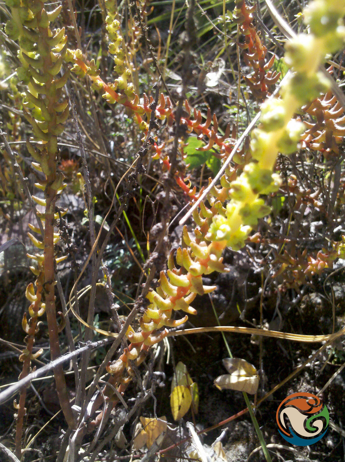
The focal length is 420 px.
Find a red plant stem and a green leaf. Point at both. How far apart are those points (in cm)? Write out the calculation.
Red plant stem: pixel (51, 302), depth ≈ 15.9 cm
Green leaf: pixel (200, 155), depth ≈ 26.0 cm
Difference across the image ≈ 9.6 cm
Depth difference = 26.0 − 15.9 = 10.1 cm
Total distance = √(difference across the image² + depth difference²) = √(9.6² + 10.1²) = 13.9 cm
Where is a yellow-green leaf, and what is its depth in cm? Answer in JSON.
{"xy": [238, 376], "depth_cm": 20.1}
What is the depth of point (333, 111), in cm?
17.9
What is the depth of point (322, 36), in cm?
8.8
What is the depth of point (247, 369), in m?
0.203
